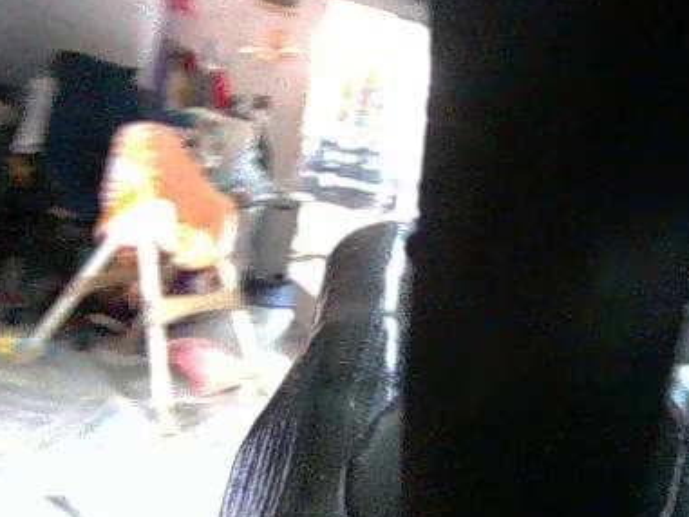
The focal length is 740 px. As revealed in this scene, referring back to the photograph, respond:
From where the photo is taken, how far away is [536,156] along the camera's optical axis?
0.165 ft

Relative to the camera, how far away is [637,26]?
0.047m

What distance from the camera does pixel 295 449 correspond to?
0.063 m

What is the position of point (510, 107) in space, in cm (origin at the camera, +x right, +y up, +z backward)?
(1.1, 1.0, -5.0)

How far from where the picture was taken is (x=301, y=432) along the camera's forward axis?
6.4cm

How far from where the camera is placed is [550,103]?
4.9 centimetres

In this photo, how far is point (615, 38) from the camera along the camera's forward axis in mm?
48

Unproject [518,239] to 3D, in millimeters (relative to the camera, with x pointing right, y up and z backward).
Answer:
(13, 1, -53)

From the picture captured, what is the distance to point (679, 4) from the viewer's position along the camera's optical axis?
0.047m

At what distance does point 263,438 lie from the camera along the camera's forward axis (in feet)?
0.219

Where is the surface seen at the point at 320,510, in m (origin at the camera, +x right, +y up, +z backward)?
(-0.002, -0.021, -0.060)

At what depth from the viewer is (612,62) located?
0.048 metres
